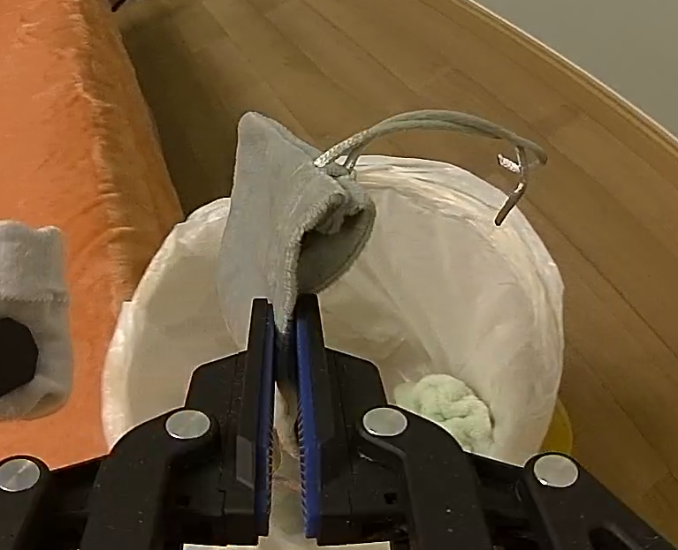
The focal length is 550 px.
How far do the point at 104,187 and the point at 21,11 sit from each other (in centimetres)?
61.5

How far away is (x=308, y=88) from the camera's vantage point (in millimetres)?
1223

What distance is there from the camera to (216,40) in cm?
144.5

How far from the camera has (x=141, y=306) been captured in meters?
0.33

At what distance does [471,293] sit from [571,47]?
811 mm

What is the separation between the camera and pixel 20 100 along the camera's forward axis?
0.60 metres

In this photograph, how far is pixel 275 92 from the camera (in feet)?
4.09

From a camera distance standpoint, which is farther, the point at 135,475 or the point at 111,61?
the point at 111,61

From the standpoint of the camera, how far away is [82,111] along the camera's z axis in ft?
1.88

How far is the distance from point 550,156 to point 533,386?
0.81 metres

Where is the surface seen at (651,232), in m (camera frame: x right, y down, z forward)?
(0.529, -0.051, 0.821)

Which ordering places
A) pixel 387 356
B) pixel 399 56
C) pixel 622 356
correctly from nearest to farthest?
pixel 387 356, pixel 622 356, pixel 399 56

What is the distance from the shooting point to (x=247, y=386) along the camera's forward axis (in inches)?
3.71

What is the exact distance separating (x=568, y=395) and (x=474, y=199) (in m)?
0.54

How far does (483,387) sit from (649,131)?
0.71m

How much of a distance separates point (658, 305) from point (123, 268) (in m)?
0.76

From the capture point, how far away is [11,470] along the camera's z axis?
0.221ft

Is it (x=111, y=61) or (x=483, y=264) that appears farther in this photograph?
(x=111, y=61)

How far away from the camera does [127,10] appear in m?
1.74

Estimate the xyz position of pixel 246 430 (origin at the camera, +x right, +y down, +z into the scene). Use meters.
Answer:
(-0.014, 0.025, 0.085)

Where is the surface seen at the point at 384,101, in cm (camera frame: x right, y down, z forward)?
(10.1, -37.1, 113.8)

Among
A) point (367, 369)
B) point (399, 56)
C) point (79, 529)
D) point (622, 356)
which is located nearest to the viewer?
point (79, 529)
